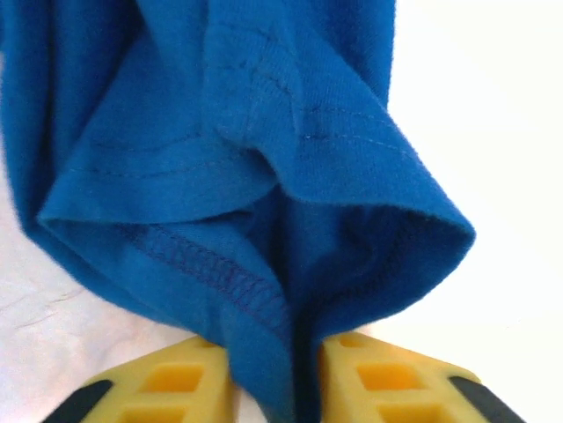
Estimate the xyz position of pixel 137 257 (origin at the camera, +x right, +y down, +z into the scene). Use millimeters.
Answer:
(-28, 9, 70)

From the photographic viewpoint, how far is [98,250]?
73mm

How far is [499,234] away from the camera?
94 mm

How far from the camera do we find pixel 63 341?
0.321 feet

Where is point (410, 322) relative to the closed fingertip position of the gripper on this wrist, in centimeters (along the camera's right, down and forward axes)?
(3.7, -0.4, 0.4)

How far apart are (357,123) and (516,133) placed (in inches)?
2.30

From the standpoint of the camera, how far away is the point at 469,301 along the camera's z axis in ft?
0.315

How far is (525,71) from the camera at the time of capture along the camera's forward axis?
0.089m

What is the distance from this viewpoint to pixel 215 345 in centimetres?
7.6

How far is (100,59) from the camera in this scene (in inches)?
2.99

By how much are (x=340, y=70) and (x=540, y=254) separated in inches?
3.06

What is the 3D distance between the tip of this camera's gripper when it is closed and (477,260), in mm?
59

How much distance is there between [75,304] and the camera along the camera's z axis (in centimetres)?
9.7

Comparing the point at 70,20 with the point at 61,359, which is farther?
the point at 61,359

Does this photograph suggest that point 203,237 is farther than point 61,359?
No

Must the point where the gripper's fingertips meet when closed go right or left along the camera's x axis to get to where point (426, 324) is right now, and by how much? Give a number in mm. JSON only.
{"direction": "right", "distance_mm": 41}

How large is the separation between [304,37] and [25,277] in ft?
0.317

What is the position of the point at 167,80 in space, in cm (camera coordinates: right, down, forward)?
(-2.3, -2.7, 7.2)

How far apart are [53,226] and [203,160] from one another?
0.114 feet

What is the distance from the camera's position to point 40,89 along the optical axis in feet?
0.241

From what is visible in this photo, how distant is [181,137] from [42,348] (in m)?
0.079

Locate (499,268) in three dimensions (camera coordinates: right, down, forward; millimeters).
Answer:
(62, 15, 95)

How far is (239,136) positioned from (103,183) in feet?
0.100
